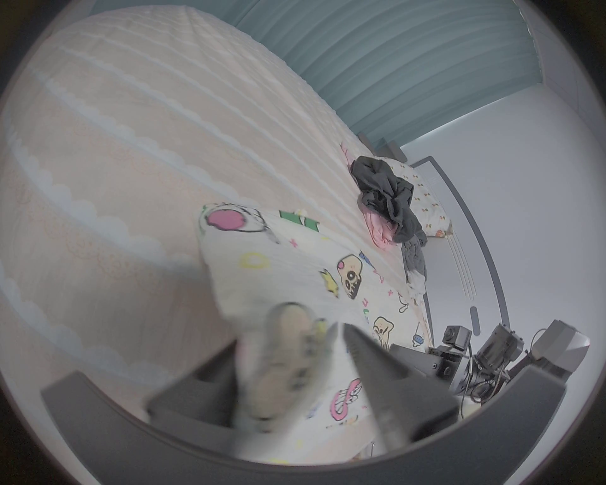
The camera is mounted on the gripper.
Q1. Determine the distance from pixel [175, 323] to pixel [428, 161]. Measure in centimetres.
A1. 167.2 cm

Q2. What distance separates pixel [358, 122] from the camera, in centimetres?
A2. 120.9 cm

Q3. How much distance separates the camera from pixel [428, 161], in centimetres?
A3. 106.7 cm

Q4. depth from camera for pixel [251, 139]
Measure in centimetres.
A4. 19.8 cm

Q5. I need to know which is nearer the camera, pixel [370, 159] or pixel [175, 323].
A5. pixel [175, 323]

Q6. What's the length of the vector from pixel [158, 249] to pixel [358, 122], in centimetres?
A6. 165.7 cm

